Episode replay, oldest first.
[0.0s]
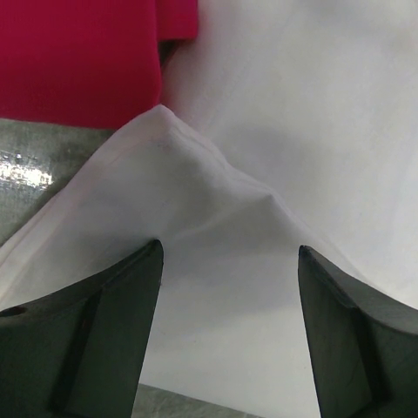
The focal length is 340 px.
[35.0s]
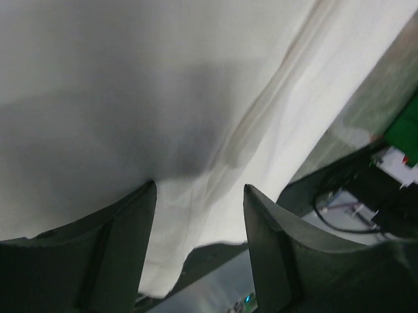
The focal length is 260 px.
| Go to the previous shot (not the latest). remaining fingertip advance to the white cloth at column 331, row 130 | 2 inches. |
